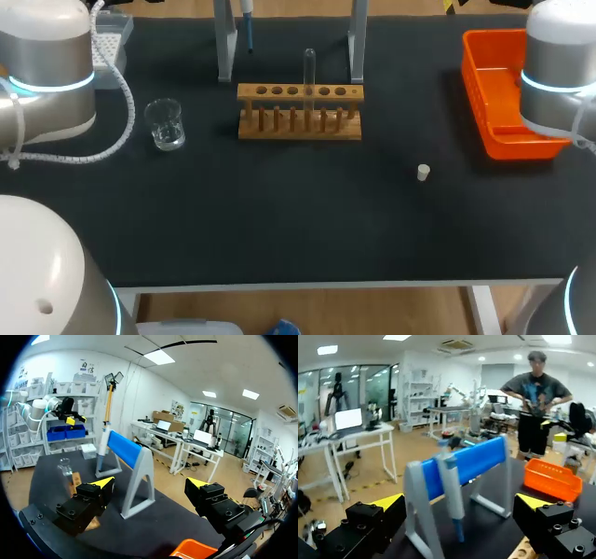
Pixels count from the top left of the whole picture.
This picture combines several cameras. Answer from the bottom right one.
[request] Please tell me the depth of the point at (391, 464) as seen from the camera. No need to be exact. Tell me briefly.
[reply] Somewhere near 244 cm.
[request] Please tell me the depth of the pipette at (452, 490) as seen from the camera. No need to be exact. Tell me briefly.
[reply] Somewhere near 24 cm.
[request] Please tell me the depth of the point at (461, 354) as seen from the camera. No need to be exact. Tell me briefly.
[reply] Somewhere near 426 cm.
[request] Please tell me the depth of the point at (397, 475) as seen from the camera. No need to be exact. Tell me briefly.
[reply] Somewhere near 211 cm.
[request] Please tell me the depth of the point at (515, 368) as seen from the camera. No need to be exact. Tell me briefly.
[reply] Somewhere near 473 cm.
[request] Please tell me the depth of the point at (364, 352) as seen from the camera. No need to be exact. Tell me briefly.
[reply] Somewhere near 371 cm.
